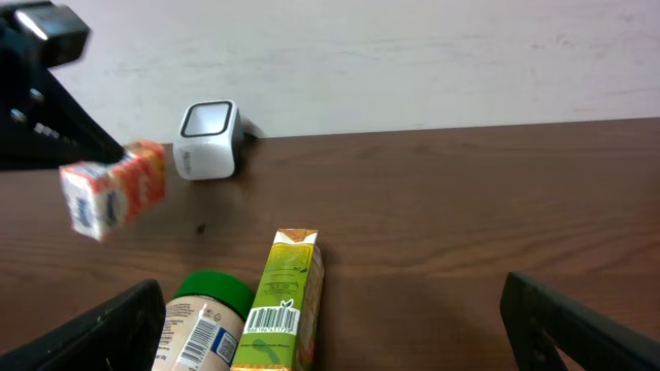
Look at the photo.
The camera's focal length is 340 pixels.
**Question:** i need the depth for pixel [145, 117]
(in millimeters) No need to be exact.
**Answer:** Around 628mm.

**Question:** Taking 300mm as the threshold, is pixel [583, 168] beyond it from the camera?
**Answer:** Yes.

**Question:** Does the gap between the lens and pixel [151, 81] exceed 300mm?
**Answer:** Yes.

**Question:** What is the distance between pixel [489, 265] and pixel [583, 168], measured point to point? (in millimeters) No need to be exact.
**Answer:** Around 254mm.

